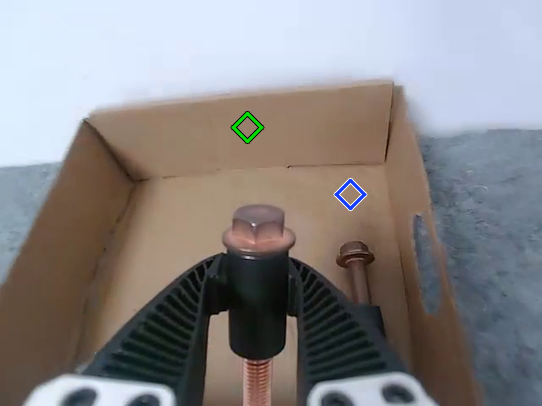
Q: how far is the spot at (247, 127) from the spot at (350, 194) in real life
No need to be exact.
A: 8 cm
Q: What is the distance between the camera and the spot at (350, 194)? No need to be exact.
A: 26 cm
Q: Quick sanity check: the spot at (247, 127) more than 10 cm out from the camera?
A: Yes
